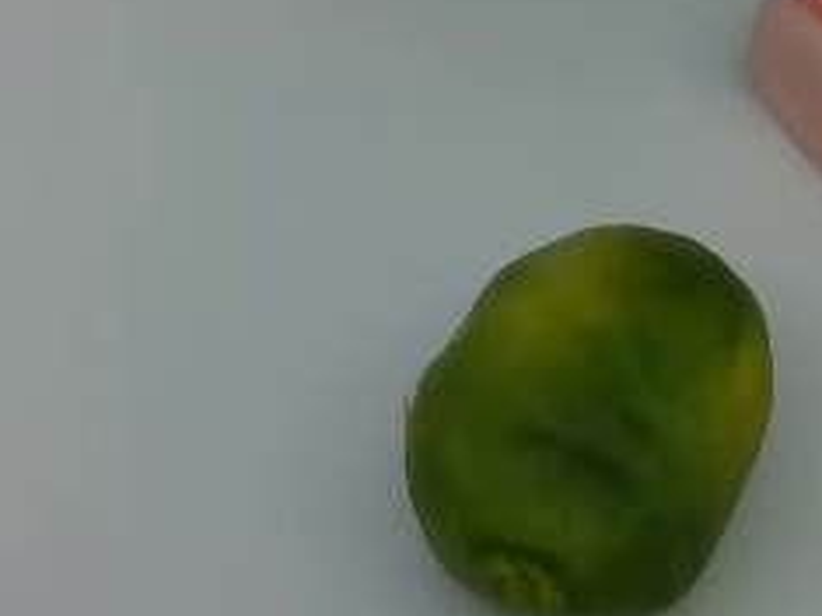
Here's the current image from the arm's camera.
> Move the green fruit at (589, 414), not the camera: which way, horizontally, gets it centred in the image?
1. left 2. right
1.
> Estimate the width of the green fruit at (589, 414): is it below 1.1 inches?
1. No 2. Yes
1.
